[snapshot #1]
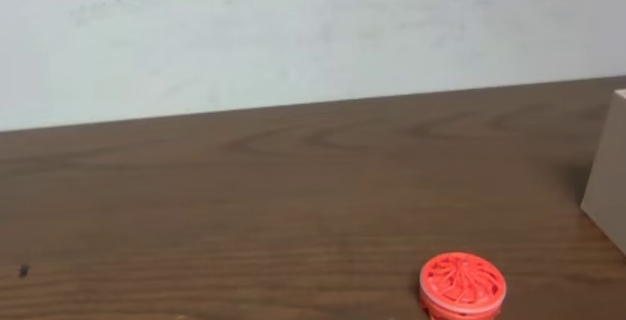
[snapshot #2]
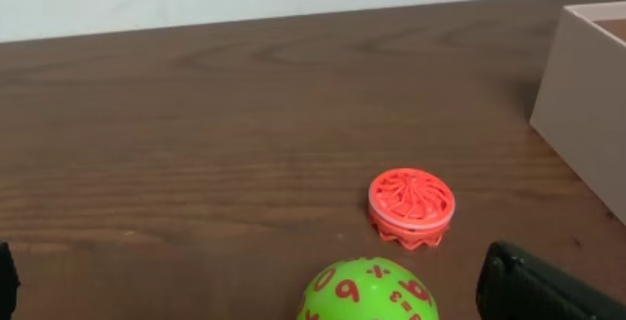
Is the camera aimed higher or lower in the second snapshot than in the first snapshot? Lower
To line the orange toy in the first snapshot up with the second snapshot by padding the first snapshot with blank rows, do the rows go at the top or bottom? Bottom
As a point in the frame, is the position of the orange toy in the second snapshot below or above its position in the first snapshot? Above
